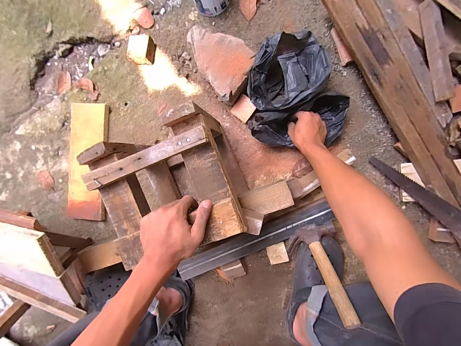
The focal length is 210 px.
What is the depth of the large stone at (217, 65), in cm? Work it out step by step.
Edges: (193, 25), (241, 93)
True size across the line of sight ≈ 22.4 cm
Size in pixels = √((241 − 193)² + (93 − 25)²) = 83 px
Depth = focal length × true size / size in pixels = 210 × 22.4 / 83 = 56.7 cm
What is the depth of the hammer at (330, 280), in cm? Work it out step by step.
Edges: (316, 225), (344, 327)
True size across the line of sight ≈ 22.9 cm
Size in pixels = √((344 − 316)² + (327 − 225)²) = 106 px
Depth = focal length × true size / size in pixels = 210 × 22.9 / 106 = 45.4 cm
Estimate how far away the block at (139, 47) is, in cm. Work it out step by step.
Edges: (141, 34), (141, 64)
True size across the line of sight ≈ 8.9 cm
Size in pixels = 64 − 34 = 30 px
Depth = focal length × true size / size in pixels = 210 × 8.9 / 30 = 62.3 cm
